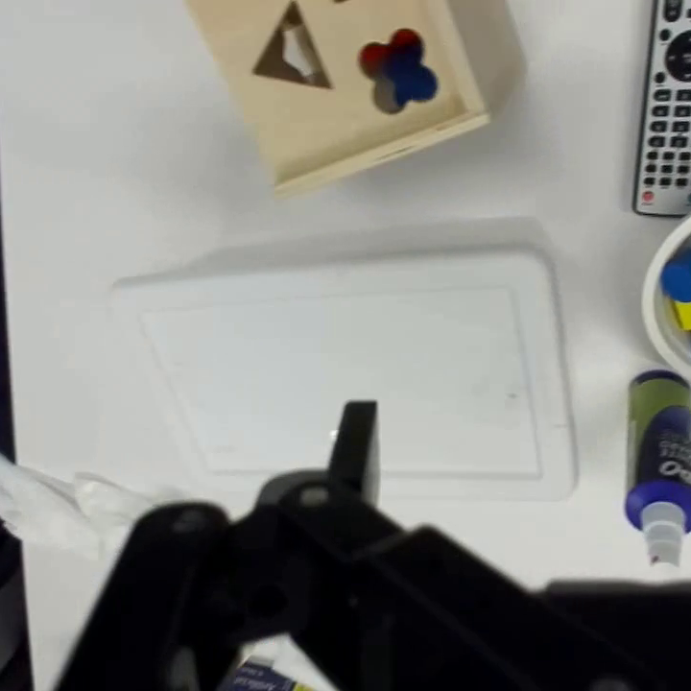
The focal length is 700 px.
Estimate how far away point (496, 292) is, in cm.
44.2
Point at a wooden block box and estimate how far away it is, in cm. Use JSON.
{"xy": [332, 126], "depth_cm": 39.9}
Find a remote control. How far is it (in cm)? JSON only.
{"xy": [685, 94], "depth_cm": 44.8}
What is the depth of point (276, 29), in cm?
38.1
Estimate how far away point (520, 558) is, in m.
0.729
